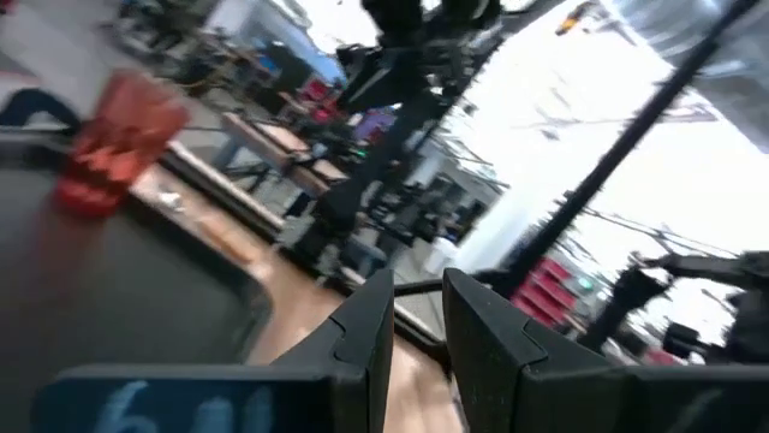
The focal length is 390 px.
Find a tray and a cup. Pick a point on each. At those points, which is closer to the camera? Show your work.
Tray: at (121, 294), depth ≈ 38.1 cm
Cup: at (139, 116), depth ≈ 42.3 cm
Comparison: 38.1 < 42.3
Closer: tray
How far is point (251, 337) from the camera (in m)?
0.434
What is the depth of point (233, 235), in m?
0.673
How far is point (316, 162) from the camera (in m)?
2.023
